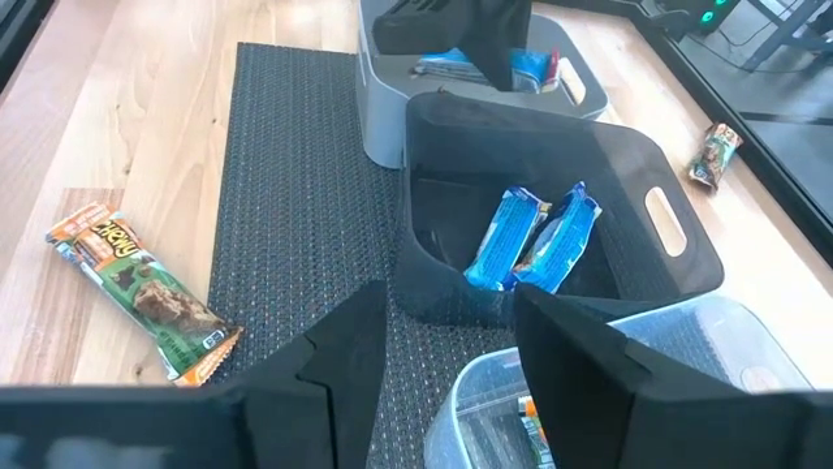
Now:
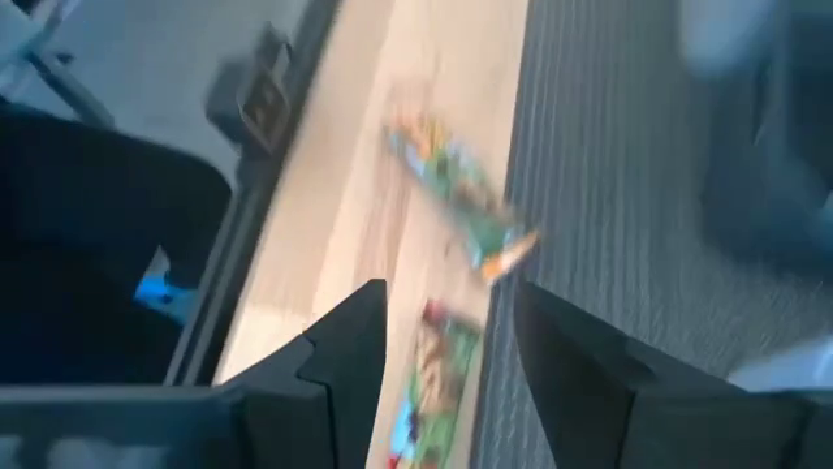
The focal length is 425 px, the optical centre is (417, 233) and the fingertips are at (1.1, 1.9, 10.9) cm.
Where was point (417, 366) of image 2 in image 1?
out of view
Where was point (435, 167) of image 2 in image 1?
[117, 278]
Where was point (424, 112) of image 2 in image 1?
[107, 220]
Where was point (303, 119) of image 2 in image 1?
out of view
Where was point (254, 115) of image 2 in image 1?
out of view
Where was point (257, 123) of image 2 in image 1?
out of view
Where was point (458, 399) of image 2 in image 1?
out of view
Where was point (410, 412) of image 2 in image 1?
out of view
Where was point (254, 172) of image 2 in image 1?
out of view
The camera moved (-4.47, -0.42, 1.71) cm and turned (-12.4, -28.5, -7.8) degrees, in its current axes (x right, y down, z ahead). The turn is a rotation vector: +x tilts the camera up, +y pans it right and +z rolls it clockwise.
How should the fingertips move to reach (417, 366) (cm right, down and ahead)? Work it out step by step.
Match in image 1: out of view, so can't triangulate
Depth by eye ≈ 22.1 cm
Right of the camera = (x - centre x) · depth / focal length = (417 - 417) · 22.1 / 425 = 0.0 cm
Down from the camera = (y - centre y) · depth / focal length = (366 - 233) · 22.1 / 425 = 6.9 cm
From the fingertips = (right, down, depth) - fingertips = (0.0, 6.9, 22.1) - (1.1, 1.9, 10.9) = (-1.1, 5.0, 11.2) cm
Would the fingertips close on that exact spot? no
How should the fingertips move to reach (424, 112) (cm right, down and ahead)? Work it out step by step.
Match in image 1: (107, 220)
Lens distortion: small
Corrected for the turn = (107, 220) rotated by (12.4, 28.5, 7.8) degrees = (364, 113)
Shift in x = 364 - 424 = -60 px
Pixels from centre = 364 - 417 = -53 px
Depth = (focal length · move right - pixels from centre · move ahead) / shift = (425 · (-4.47) - (-53) · 1.71) / (-60) = (-1899.75 - (-90.63)) / (-60) = -1809.12 / (-60) = 30.2 cm
Right of the camera = (x - centre x) · depth / focal length = (424 - 417) · 30.2 / 425 = 0.5 cm
Down from the camera = (y - centre y) · depth / focal length = (112 - 233) · 30.2 / 425 = -8.6 cm
From the fingertips = (right, down, depth) - fingertips = (0.5, -8.6, 30.2) - (1.1, 1.9, 10.9) = (-0.6, -10.5, 19.3) cm
Would the fingertips close on that exact spot? no
